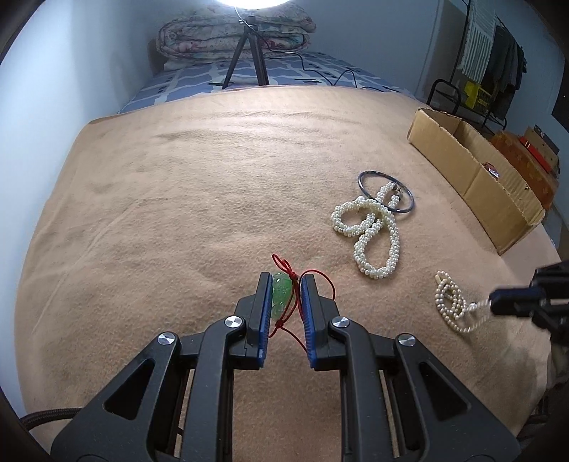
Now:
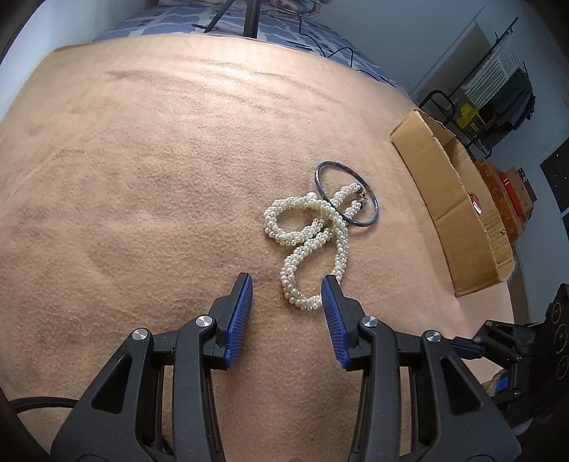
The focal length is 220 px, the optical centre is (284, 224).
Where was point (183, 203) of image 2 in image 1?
[268, 221]
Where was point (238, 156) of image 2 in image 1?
[298, 182]
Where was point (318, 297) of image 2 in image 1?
[385, 267]
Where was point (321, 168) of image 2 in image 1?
[361, 178]
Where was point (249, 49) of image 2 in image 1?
[269, 96]
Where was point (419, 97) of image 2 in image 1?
[424, 93]
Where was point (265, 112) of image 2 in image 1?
[305, 145]
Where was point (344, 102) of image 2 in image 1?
[362, 121]
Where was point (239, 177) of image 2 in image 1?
[304, 196]
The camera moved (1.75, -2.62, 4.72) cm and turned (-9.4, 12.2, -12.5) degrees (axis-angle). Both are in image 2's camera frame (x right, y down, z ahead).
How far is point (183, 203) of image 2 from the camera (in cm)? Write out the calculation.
Match in image 1: (268, 221)
Lens distortion: too large to triangulate
Estimated depth ≈ 13.2 cm
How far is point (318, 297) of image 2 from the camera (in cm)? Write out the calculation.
Match in image 1: (385, 267)
Lens distortion: too large to triangulate
Estimated depth ≈ 13.3 cm
